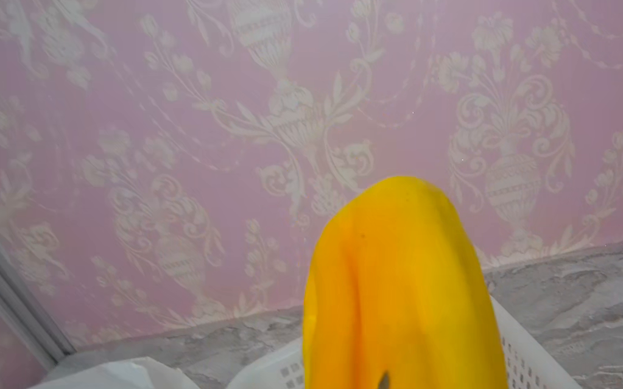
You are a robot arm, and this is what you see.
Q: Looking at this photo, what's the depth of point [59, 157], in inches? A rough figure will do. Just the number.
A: 30
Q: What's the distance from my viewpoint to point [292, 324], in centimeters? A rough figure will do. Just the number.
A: 65
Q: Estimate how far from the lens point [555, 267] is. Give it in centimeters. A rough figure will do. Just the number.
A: 52
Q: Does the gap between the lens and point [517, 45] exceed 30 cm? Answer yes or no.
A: Yes
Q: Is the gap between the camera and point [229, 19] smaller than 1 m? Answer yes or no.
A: Yes
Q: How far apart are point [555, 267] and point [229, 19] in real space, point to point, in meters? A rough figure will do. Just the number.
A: 0.53
